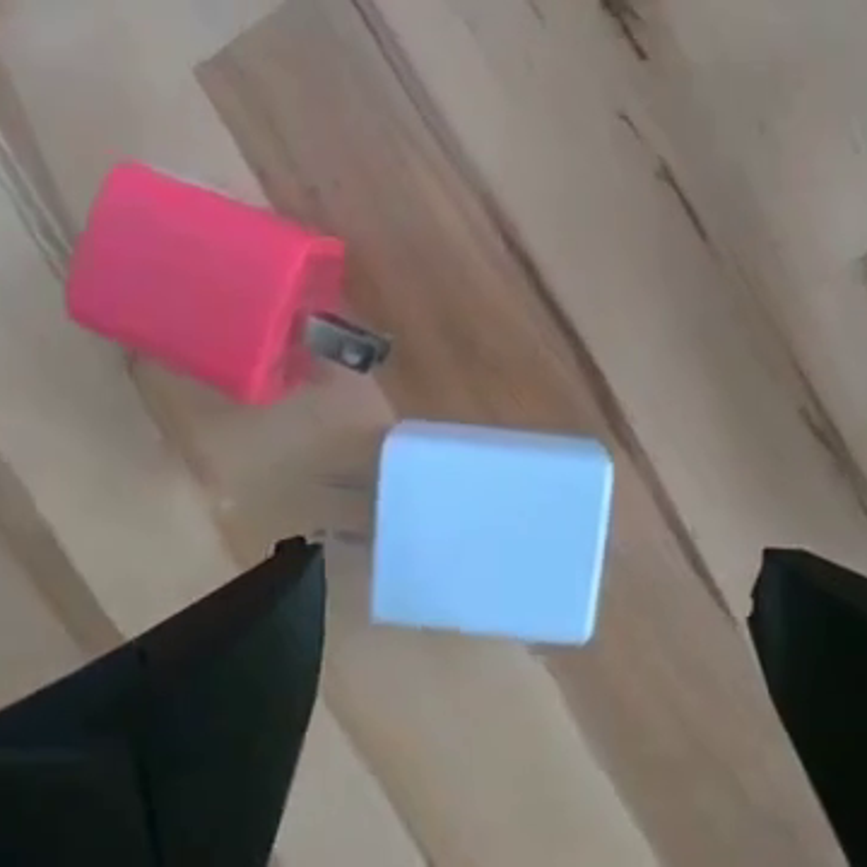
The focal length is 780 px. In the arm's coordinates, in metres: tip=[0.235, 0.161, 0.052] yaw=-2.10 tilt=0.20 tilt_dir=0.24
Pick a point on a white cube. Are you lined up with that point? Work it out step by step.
White cube: pixel (492, 531)
Going straight down, the gripper lands at: (559, 496)
Offset right in the picture ≈ -0.012 m
Offset up in the picture ≈ -0.007 m
Picture right, in the arm's axes = (cos(yaw), sin(yaw)) = (cos(-2.10), sin(-2.10)) = (-0.505, -0.863)
Picture up, in the arm's axes = (-sin(yaw), cos(yaw)) = (0.863, -0.505)
Move = offset right × picture right + offset up × picture up = -0.012 × (-0.505, -0.863) + (-0.007) × (0.863, -0.505) = (0.000, 0.014) m
Goal = tip + move = (0.235, 0.161) + (0.000, 0.014) = (0.235, 0.175) m
Length of the move = √(0.000² + 0.014²) = 0.014 m
Lined up (within 0.02 m)? 0.014 < 0.02, so yes
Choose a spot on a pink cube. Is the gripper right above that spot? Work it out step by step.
Pink cube: pixel (203, 285)
Going straight down, the gripper lands at: (559, 496)
Offset right in the picture ≈ -0.063 m
Offset up in the picture ≈ 0.038 m
Picture right, in the arm's axes = (cos(yaw), sin(yaw)) = (cos(-2.10), sin(-2.10)) = (-0.505, -0.863)
Picture up, in the arm's axes = (-sin(yaw), cos(yaw)) = (0.863, -0.505)
Move = offset right × picture right + offset up × picture up = -0.063 × (-0.505, -0.863) + 0.038 × (0.863, -0.505) = (0.065, 0.035) m
Goal = tip + move = (0.235, 0.161) + (0.065, 0.035) = (0.300, 0.196) m
Length of the move = √(0.065² + 0.035²) = 0.074 m
Lined up (within 0.02 m)? 0.074 ≥ 0.02, so no
